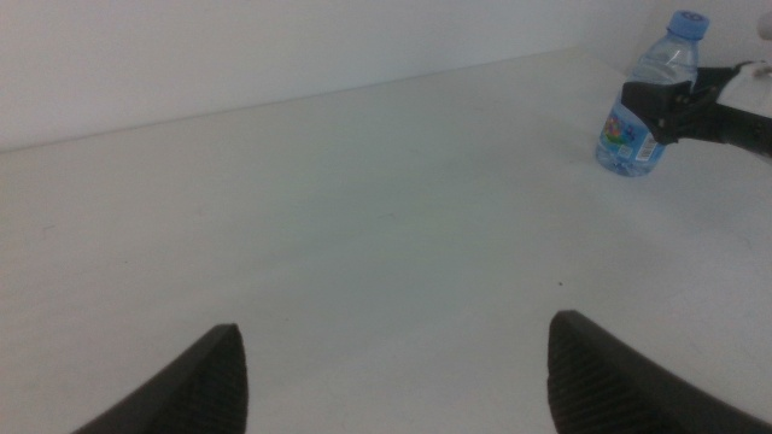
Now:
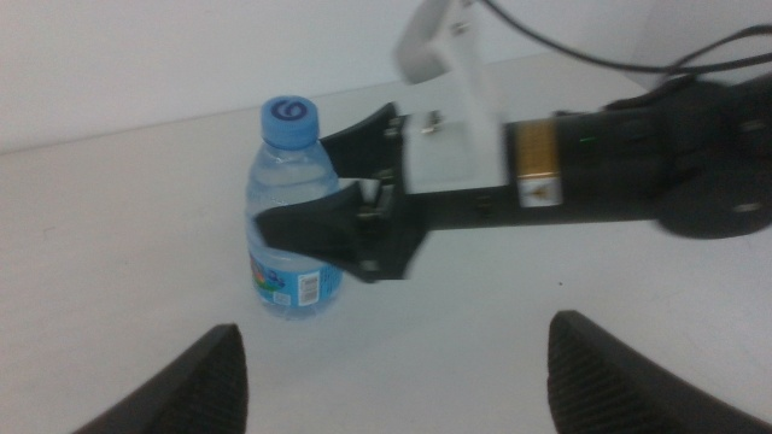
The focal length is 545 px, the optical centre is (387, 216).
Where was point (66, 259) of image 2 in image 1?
[68, 257]
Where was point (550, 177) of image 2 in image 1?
moved
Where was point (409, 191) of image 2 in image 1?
moved
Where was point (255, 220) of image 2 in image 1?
moved
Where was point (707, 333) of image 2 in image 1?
[707, 332]
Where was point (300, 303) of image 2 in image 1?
moved
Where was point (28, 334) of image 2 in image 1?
[30, 332]
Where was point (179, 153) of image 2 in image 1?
[180, 152]
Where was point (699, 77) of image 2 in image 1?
moved
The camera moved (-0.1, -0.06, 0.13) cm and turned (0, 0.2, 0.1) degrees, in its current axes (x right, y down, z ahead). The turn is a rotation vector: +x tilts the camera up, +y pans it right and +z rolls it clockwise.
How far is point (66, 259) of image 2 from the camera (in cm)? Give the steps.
Match in image 1: (68, 257)
Lens distortion: small
With the camera's turn undone = (68, 257) rotated by (0, -0.2, -0.1) degrees = (66, 258)
Shift in y = 258 − 259 = -1 px, too small to triangulate
Depth ≈ 44.3 cm
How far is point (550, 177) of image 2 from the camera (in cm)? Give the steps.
Match in image 1: it moved, so can't triangulate
Depth ≈ 26.4 cm
